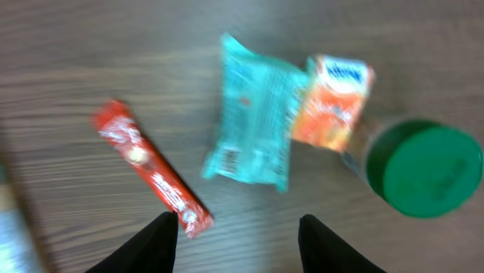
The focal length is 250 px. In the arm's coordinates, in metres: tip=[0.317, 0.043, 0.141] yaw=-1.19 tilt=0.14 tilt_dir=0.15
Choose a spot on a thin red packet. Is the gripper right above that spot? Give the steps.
Thin red packet: pixel (118, 130)
Where the gripper would land: (236, 134)
Gap right in the image ~ -0.111 m
Gap up in the image ~ -0.001 m
Image right, in the arm's axes = (cos(yaw), sin(yaw)) = (cos(-1.19), sin(-1.19)) = (0.372, -0.928)
Image up, in the arm's axes = (-sin(yaw), cos(yaw)) = (0.928, 0.372)
Move = gap right * image right + gap up * image up = -0.111 * (0.372, -0.928) + (-0.001) * (0.928, 0.372) = (-0.042, 0.103) m
New position = tip + move = (0.317, 0.043) + (-0.042, 0.103) = (0.275, 0.146) m
Length of the move = sqrt((-0.042)**2 + 0.103**2) = 0.111 m
Lined up (within 0.02 m)? 0.111 >= 0.02, so no
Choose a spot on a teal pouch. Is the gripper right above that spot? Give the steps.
Teal pouch: pixel (265, 83)
Where the gripper would land: (236, 134)
Gap right in the image ~ 0.023 m
Gap up in the image ~ 0.044 m
Image right, in the arm's axes = (cos(yaw), sin(yaw)) = (cos(-1.19), sin(-1.19)) = (0.372, -0.928)
Image up, in the arm's axes = (-sin(yaw), cos(yaw)) = (0.928, 0.372)
Move = gap right * image right + gap up * image up = 0.023 * (0.372, -0.928) + 0.044 * (0.928, 0.372) = (0.049, -0.005) m
New position = tip + move = (0.317, 0.043) + (0.049, -0.005) = (0.366, 0.038) m
Length of the move = sqrt(0.049**2 + (-0.005)**2) = 0.049 m
Lined up (within 0.02 m)? 0.049 >= 0.02, so no
